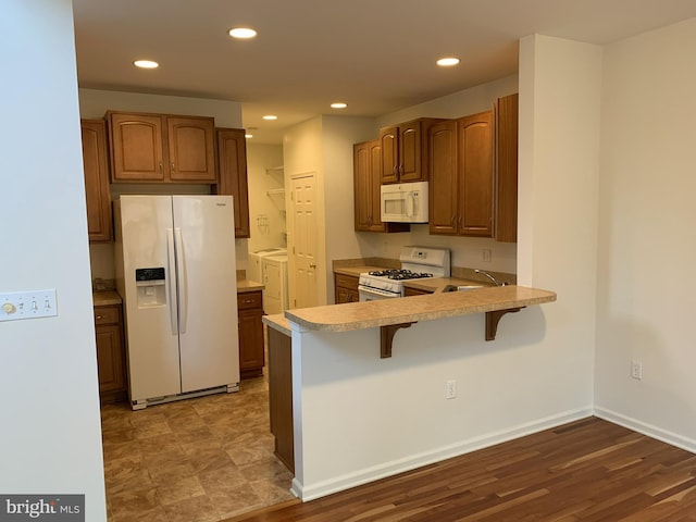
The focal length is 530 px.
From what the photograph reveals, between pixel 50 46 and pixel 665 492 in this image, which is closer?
pixel 50 46

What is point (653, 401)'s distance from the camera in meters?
3.42

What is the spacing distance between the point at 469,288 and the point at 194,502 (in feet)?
7.64

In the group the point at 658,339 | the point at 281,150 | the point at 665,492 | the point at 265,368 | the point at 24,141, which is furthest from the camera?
the point at 281,150

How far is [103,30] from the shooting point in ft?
9.85

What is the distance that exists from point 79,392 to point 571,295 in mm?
2985

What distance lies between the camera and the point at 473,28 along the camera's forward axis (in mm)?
3104

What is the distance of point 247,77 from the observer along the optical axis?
161 inches

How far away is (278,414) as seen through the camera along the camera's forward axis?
3205 millimetres

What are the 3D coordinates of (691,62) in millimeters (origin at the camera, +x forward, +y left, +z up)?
(3051, -1957, 1132)

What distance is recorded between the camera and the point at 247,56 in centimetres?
353

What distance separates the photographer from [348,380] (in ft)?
9.46

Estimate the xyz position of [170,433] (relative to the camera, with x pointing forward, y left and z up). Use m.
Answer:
(3.71, 1.23, -1.20)

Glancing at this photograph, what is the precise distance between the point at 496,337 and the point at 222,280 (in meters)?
2.23

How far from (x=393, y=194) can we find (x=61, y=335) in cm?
350

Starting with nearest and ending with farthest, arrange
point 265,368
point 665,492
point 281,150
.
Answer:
point 665,492, point 265,368, point 281,150

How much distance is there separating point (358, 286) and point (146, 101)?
2590mm

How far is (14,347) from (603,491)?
9.44 ft

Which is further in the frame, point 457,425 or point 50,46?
point 457,425

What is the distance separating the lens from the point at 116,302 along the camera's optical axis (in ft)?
13.8

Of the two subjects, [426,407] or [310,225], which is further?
[310,225]

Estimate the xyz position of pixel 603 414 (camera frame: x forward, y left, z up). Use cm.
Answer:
(374, -179, -108)

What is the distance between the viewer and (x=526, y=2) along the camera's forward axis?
107 inches
